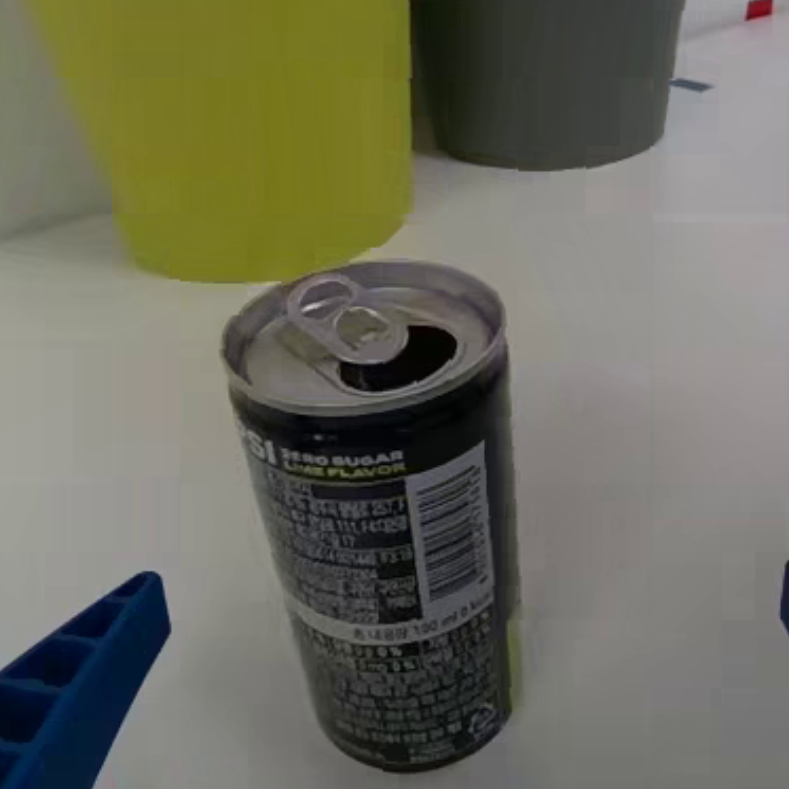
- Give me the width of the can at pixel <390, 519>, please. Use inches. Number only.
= 1.9
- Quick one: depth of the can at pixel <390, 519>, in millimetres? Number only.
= 144
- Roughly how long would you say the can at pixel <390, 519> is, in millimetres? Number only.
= 110
